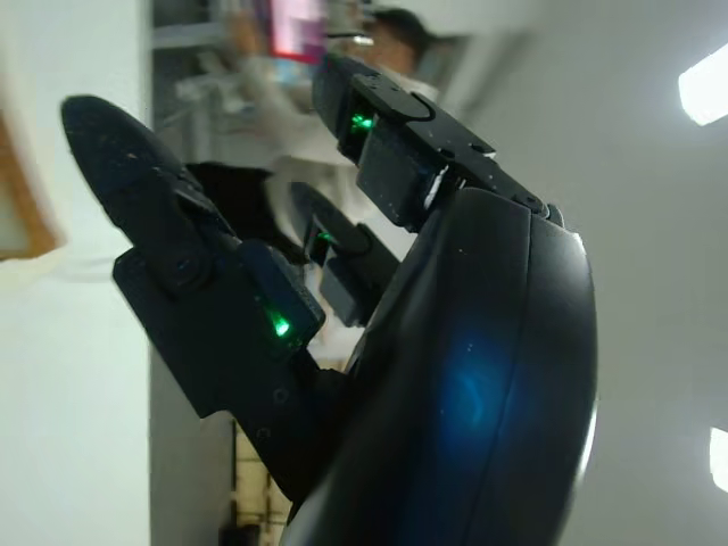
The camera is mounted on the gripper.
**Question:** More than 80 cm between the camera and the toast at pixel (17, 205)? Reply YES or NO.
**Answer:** NO

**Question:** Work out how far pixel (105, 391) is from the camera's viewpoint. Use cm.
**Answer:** Approx. 42.9 cm

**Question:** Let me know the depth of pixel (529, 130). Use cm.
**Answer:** Approx. 218.8 cm

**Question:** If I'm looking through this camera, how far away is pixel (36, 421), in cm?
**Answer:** Approx. 33.6 cm

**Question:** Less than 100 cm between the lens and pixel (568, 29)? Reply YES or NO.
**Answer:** NO

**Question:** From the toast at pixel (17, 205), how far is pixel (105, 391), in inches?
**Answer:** Approx. 9.6 in

